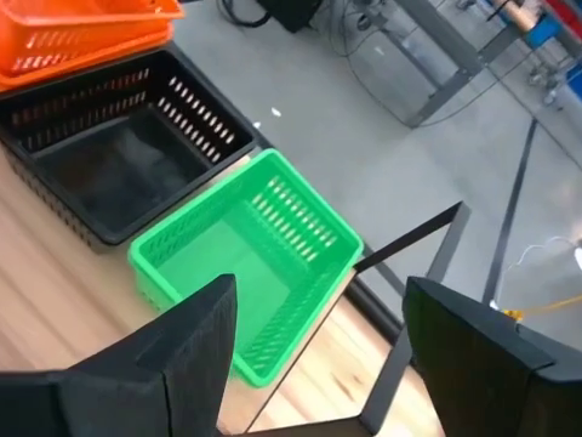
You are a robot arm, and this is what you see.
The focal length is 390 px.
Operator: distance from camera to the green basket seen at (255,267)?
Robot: That's 34.2 cm.
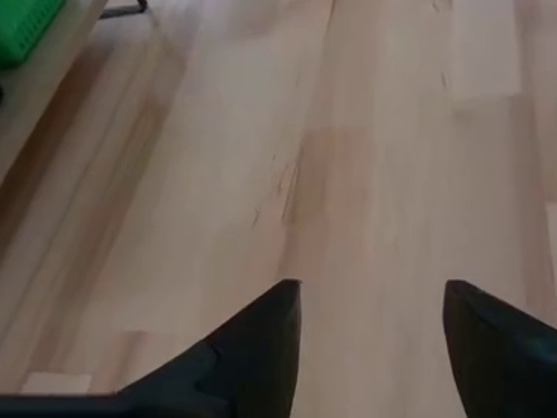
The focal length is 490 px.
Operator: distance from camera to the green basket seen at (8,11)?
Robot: That's 35.8 cm.
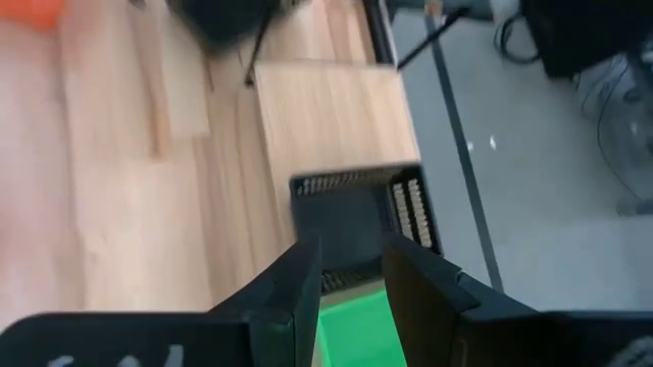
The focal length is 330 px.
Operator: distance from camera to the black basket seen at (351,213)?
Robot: That's 38.9 cm.
